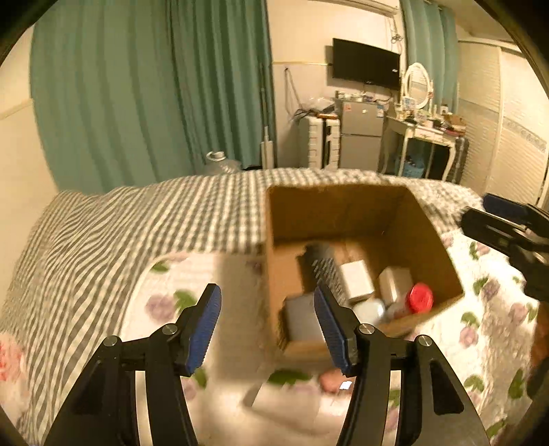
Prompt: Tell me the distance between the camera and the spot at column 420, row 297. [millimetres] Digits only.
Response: 185

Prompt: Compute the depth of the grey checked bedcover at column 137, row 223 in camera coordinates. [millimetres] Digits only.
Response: 366

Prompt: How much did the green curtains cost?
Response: Can't tell from the photo

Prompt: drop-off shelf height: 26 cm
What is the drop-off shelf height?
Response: The drop-off shelf height is 26 cm.

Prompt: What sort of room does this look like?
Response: A bedroom

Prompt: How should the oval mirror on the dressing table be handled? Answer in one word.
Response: Carefully

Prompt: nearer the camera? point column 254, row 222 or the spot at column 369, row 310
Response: spot at column 369, row 310

